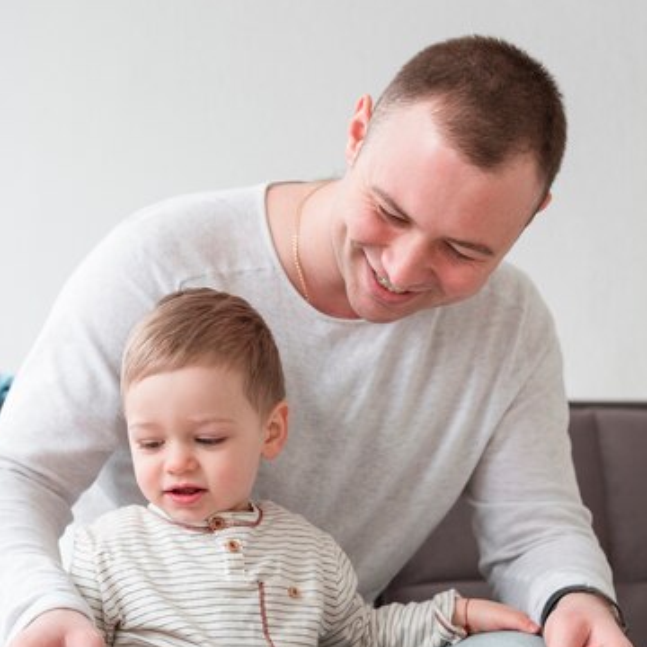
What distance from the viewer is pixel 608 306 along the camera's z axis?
8.45 feet

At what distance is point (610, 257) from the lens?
8.48 ft

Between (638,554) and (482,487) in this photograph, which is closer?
(482,487)

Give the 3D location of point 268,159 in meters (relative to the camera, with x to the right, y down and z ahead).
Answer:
(-0.09, -0.28, 2.51)

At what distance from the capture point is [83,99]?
2.48 meters

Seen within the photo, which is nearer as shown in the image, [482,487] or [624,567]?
[482,487]

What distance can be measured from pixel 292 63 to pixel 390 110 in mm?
1160

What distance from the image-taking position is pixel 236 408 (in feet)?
4.36

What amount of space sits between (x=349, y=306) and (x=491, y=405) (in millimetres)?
189

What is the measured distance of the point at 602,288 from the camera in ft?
8.45

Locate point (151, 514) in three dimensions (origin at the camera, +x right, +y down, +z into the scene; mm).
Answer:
(-159, 177, 1371)

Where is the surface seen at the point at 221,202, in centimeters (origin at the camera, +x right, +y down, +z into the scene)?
(-11, -13, 158)

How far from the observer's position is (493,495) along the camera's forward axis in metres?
1.61

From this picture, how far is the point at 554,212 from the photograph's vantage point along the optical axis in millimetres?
2575

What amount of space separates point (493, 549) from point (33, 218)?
1.15m

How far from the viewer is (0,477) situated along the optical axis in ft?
4.41

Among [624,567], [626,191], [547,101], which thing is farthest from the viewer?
[626,191]

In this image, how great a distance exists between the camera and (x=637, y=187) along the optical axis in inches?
103

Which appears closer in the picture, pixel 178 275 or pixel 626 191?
pixel 178 275

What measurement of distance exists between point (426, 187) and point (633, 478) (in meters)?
1.02

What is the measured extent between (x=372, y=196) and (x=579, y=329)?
1254mm

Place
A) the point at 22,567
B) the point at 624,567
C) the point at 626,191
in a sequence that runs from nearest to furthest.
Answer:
the point at 22,567 < the point at 624,567 < the point at 626,191

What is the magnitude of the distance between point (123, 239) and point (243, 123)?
1.03 m
